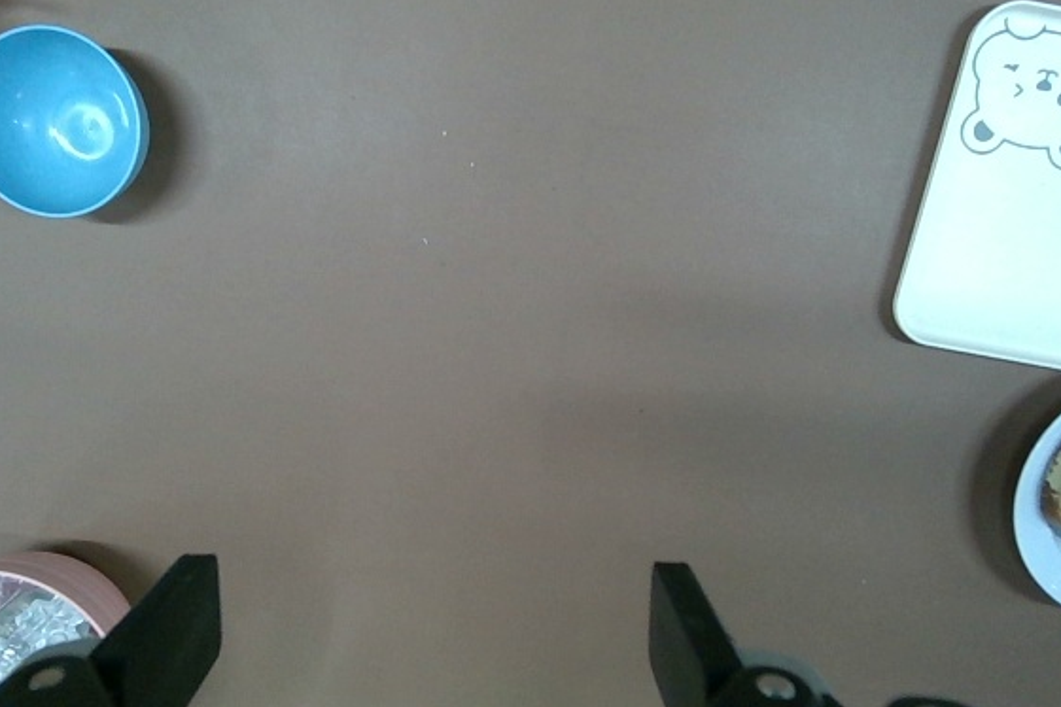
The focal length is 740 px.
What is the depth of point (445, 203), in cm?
58.5
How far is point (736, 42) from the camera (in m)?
0.560
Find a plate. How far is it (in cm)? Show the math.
Position in the image: (991, 275)
Endpoints: (988, 14), (988, 356)
Size in the image = 356 - 14 = 342 px
True size ≈ 26.7 cm
Distance = focal length · true size / size in the image = 740 · 26.7 / 342 = 57.8 cm
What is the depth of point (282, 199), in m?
0.586
